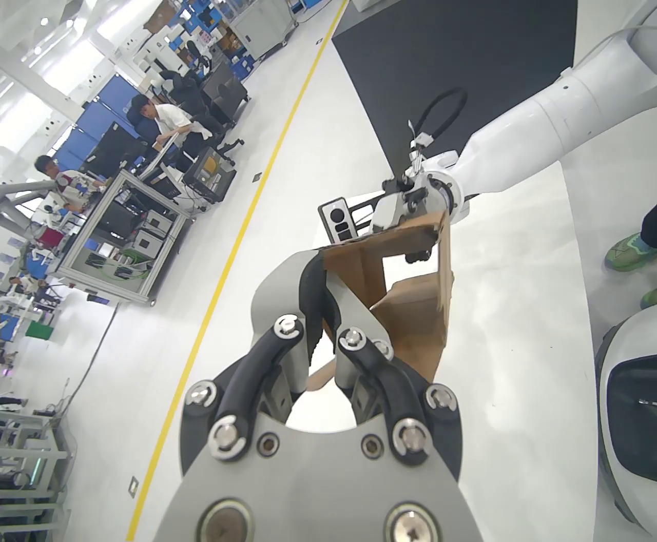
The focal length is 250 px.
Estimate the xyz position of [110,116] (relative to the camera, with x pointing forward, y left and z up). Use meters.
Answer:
(5.596, 5.151, 3.850)

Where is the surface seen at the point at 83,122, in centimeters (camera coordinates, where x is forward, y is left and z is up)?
(529.5, 558.8, 355.9)

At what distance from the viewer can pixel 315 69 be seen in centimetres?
315.7

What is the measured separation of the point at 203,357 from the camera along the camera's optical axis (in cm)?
185.1

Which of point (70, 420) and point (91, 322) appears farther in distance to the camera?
point (91, 322)

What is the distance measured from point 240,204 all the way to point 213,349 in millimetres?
1502

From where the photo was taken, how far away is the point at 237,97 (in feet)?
12.731

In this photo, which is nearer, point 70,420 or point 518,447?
point 518,447

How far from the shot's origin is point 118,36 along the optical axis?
516.5cm

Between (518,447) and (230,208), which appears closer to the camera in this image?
(518,447)

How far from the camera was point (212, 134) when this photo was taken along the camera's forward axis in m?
3.032

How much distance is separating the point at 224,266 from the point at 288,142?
58.16 inches

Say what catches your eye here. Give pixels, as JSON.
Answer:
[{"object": "half-open carton", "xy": [416, 303]}]

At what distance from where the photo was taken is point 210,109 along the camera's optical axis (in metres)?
3.444

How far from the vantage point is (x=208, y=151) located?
2.757m

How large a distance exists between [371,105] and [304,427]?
118.7cm

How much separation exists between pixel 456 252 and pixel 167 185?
3.288 m

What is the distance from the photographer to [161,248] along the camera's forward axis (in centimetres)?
274.7
